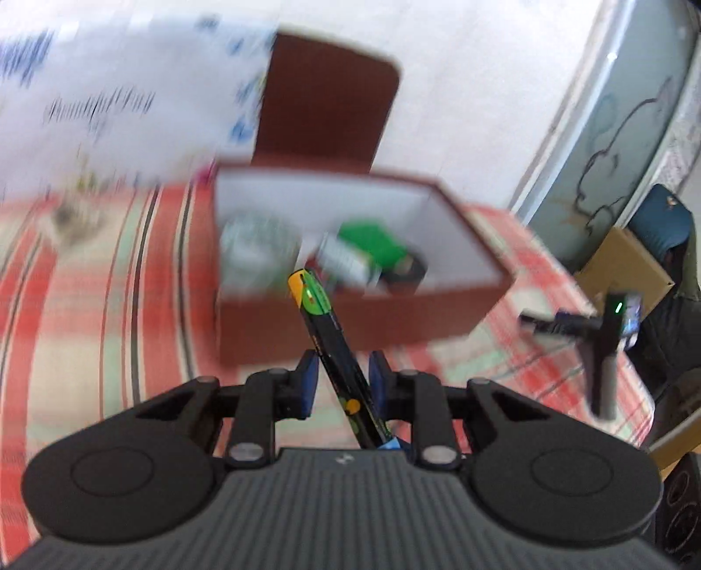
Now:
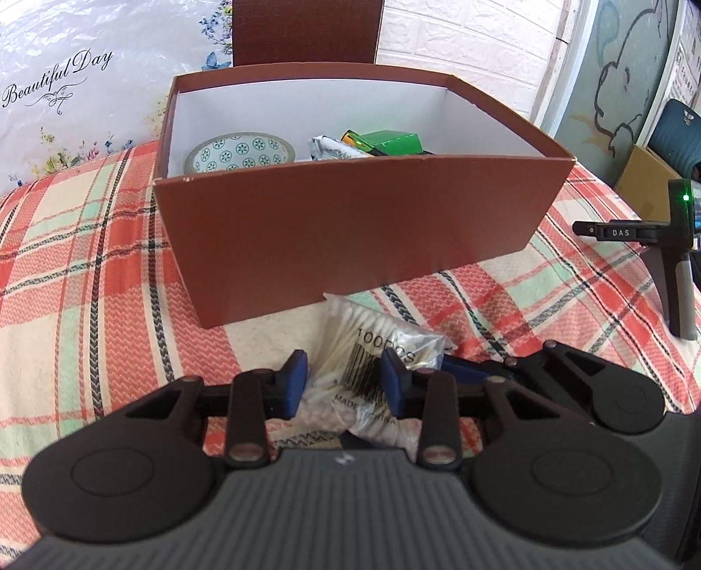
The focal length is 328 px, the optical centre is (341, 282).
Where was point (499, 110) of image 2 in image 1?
[468, 223]
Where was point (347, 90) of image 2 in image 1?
[349, 188]
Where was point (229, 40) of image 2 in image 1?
[258, 109]
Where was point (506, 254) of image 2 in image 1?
[450, 339]
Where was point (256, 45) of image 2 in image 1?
[280, 118]
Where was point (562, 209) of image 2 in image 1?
[514, 298]
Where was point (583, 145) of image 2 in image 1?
[559, 226]
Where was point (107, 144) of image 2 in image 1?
[137, 177]
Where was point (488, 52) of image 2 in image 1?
[482, 141]
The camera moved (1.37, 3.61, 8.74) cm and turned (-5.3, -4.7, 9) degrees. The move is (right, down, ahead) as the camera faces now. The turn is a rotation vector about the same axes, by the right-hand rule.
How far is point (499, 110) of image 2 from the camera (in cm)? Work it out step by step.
Same point in image 1: (468, 223)
Lens distortion: too large to triangulate
Depth by eye ≈ 25.2 cm
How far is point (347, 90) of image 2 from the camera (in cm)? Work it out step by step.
Same point in image 1: (349, 188)
Lens distortion: too large to triangulate
Depth by eye ≈ 27.4 cm
